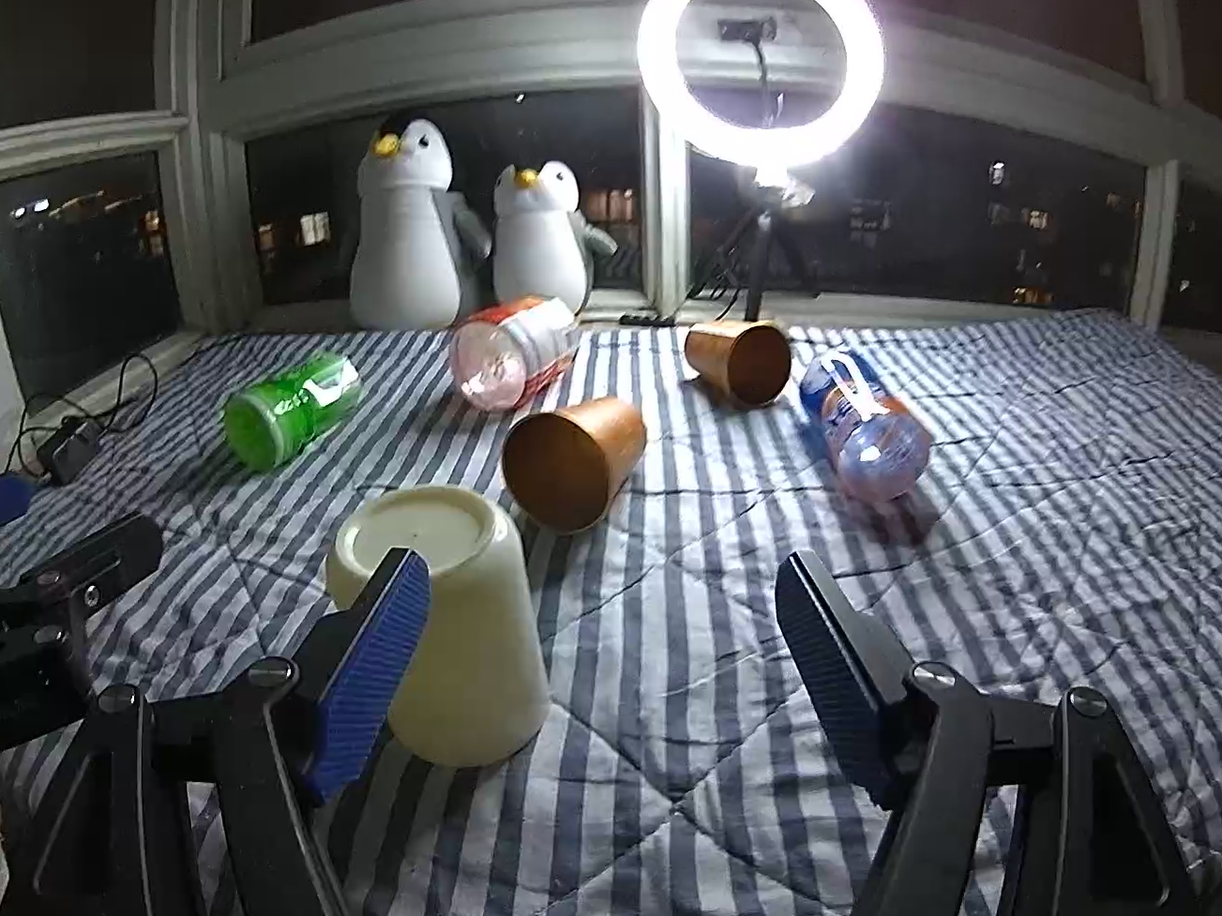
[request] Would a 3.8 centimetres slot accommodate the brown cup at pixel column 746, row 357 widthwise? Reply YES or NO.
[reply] NO.
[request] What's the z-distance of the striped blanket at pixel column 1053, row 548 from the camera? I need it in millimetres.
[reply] 278 millimetres.
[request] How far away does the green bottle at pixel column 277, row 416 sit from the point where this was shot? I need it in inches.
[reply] 15.6 inches.
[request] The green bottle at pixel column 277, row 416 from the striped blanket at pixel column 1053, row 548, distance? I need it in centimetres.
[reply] 55.8 centimetres.
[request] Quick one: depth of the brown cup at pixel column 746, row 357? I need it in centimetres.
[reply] 49.1 centimetres.
